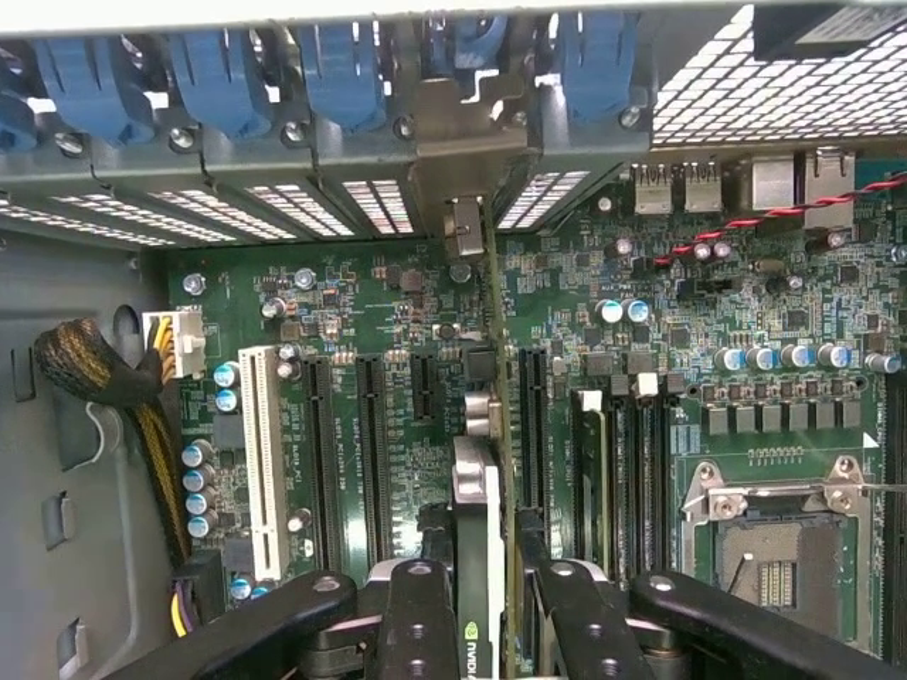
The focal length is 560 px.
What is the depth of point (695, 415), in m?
0.216
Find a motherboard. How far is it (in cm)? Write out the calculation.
Location: (697, 393)
Edge pixels: (180, 384), (886, 423)
Span in the image = √((886 − 180)² + (423 − 384)²) = 707 px
True span ≈ 27.5 cm
Distance = focal length × true span ÷ span in the image = 560 × 27.5 ÷ 707 = 21.8 cm
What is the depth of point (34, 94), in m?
0.095
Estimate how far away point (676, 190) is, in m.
0.198
